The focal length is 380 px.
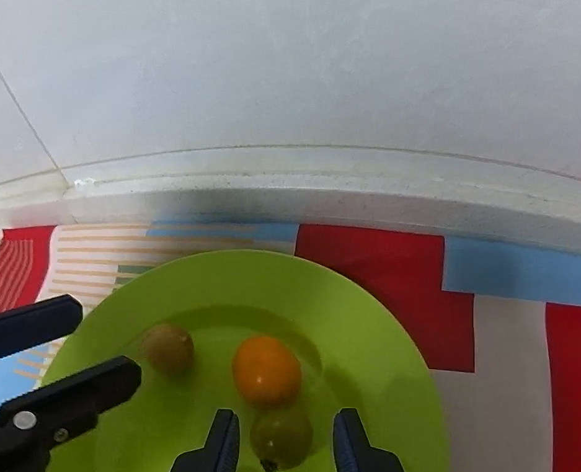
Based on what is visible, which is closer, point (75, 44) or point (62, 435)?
point (62, 435)

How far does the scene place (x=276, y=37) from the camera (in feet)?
0.54

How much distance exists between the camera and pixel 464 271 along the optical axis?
7.84 inches

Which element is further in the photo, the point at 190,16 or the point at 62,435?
the point at 190,16

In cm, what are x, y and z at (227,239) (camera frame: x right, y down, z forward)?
(-3.9, 0.2, 23.4)

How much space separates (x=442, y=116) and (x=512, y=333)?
0.394ft

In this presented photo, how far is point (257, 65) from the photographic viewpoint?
0.18 metres

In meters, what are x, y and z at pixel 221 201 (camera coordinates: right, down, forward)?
(-0.042, -0.022, 0.235)

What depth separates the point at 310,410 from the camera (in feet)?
0.54

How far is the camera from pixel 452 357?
0.578ft

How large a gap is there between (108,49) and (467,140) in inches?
7.72

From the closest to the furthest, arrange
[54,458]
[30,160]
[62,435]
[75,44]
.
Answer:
[62,435] → [54,458] → [75,44] → [30,160]

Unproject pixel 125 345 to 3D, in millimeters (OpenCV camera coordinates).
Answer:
(-94, 59, 195)

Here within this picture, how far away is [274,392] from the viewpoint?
152mm

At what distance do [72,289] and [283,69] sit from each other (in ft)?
0.68

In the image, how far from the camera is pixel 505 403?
0.507ft

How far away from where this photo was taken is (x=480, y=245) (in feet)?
0.66

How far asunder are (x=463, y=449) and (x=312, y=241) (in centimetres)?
13.9

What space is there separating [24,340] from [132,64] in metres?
0.15

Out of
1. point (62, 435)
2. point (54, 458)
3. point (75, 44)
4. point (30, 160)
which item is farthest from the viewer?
point (30, 160)

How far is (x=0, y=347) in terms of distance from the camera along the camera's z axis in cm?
11.3

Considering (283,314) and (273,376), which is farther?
(283,314)
